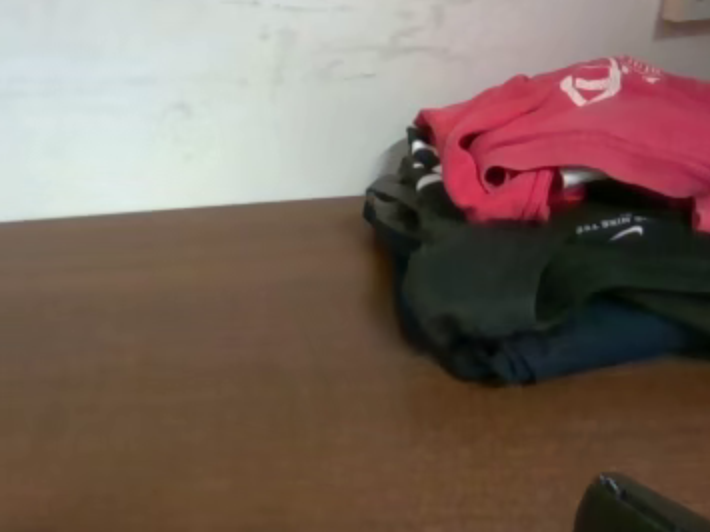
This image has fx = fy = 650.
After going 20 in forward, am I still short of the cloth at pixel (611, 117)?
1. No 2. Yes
1
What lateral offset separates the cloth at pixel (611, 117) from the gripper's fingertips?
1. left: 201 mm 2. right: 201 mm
2
